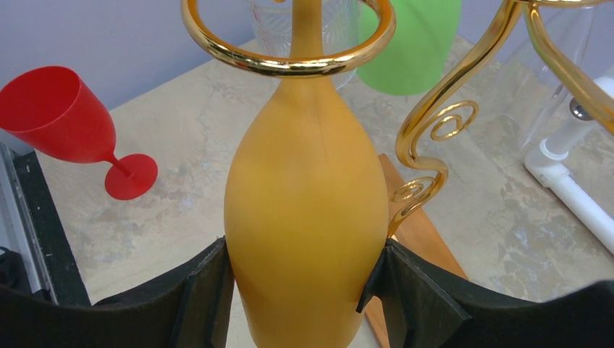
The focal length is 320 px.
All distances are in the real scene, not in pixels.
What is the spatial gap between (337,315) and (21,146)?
1.988 feet

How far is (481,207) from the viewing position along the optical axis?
1.332ft

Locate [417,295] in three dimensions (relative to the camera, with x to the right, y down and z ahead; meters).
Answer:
(0.033, 0.037, 0.098)

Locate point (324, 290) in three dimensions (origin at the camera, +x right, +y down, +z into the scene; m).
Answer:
(0.004, 0.040, 0.112)

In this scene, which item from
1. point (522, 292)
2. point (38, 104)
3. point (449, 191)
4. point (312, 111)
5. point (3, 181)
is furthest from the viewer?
point (3, 181)

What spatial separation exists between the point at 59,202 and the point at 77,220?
45 mm

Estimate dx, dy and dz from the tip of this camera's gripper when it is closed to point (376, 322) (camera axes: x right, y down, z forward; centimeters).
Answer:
(7.1, 12.0, 18.9)

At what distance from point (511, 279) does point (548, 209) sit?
0.376 ft

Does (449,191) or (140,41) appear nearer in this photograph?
(449,191)

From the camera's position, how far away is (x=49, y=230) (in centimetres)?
42.1

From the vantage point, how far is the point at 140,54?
50.7 centimetres

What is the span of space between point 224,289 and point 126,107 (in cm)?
49.9

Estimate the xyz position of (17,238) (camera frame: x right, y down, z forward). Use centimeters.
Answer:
(-38.7, 8.0, 40.7)

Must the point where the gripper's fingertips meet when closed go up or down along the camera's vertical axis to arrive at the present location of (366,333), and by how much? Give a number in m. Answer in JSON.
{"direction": "down", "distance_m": 0.133}

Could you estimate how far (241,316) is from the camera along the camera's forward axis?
0.353m

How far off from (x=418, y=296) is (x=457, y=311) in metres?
0.019

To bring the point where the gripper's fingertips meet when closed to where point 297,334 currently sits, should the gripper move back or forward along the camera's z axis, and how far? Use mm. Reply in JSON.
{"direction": "back", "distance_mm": 22}

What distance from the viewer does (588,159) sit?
437mm

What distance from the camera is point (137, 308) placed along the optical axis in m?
0.072

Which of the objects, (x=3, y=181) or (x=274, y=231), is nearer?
(x=274, y=231)

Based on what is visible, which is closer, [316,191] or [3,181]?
[316,191]

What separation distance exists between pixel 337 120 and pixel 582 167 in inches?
19.44

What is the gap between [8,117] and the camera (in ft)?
0.994

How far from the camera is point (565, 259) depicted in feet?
1.214

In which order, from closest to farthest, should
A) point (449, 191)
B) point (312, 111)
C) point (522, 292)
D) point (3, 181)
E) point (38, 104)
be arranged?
point (312, 111) → point (38, 104) → point (522, 292) → point (449, 191) → point (3, 181)

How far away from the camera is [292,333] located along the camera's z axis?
4.90 inches

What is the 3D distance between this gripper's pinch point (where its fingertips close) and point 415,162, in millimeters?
112
